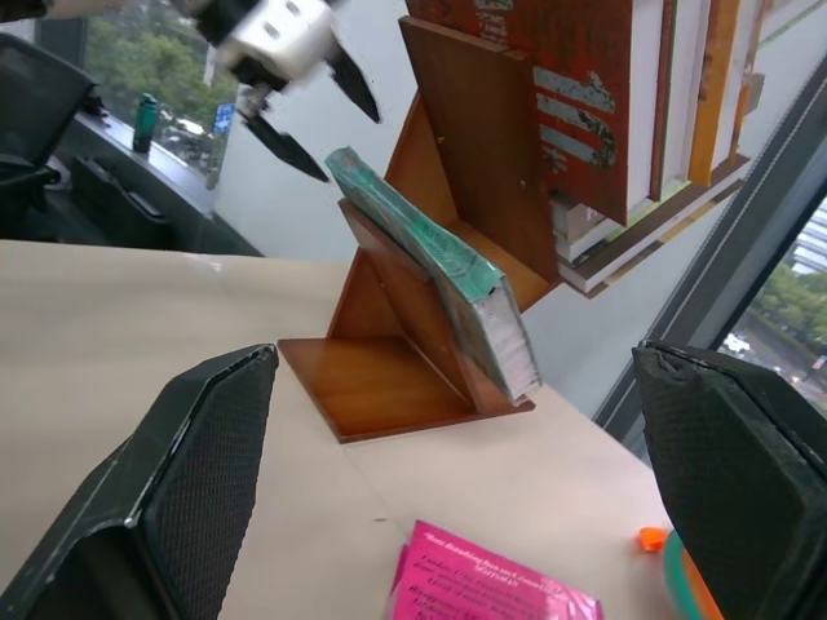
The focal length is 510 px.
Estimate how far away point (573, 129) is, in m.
0.373
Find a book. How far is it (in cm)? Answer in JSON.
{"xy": [474, 291], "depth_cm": 34.5}
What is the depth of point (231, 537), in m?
0.078
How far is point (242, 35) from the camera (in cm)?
30.5
